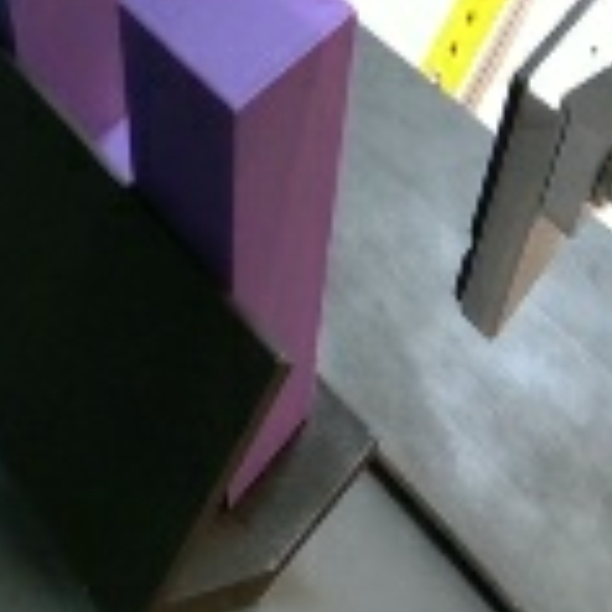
- How far into the scene is the spot at (33, 272), counting from the camera?
A) 162 millimetres
B) 328 millimetres
- A) 162 millimetres
- Would you say the spot at (282, 90) sits under 94 millimetres away from the camera?
A) No
B) Yes
- A) No
- Looking at this photo, is the spot at (261, 552) or the spot at (106, 526) farther from where the picture was taken?
A) the spot at (106, 526)
B) the spot at (261, 552)
- B) the spot at (261, 552)
- Where along the depth axis is the spot at (230, 246), counting from the camera?
A) 97 millimetres
B) 310 millimetres
C) 210 millimetres
D) 143 millimetres
- D) 143 millimetres
